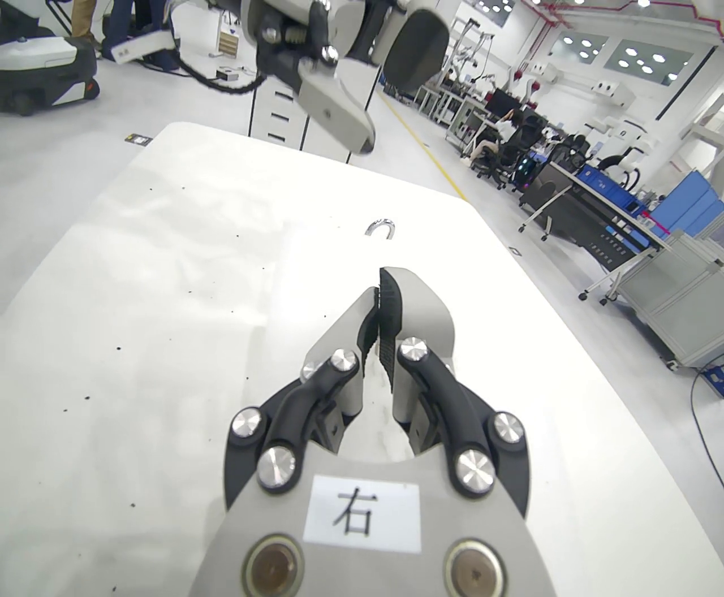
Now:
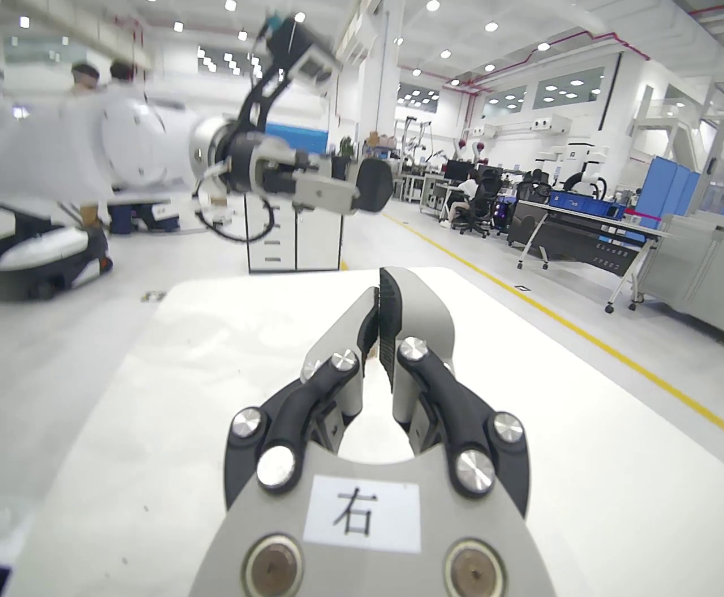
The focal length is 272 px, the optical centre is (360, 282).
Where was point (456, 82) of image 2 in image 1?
[537, 1]
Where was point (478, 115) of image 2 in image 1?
[545, 49]
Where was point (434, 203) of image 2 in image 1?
[462, 134]
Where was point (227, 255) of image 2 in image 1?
[227, 114]
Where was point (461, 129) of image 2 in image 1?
[522, 58]
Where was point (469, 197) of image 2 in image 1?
[502, 139]
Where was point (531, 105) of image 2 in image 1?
[603, 62]
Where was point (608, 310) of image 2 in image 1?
[582, 297]
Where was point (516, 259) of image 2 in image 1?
[520, 221]
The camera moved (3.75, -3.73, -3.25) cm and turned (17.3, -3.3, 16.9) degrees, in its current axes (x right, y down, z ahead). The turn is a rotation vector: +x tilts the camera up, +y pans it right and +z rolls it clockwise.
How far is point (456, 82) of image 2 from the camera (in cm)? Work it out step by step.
Same point in image 1: (537, 1)
Lens distortion: too large to triangulate
Estimated depth ~ 611.9 cm
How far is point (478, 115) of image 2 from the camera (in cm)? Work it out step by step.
Same point in image 1: (545, 49)
Lens distortion: too large to triangulate
Estimated depth ~ 635.5 cm
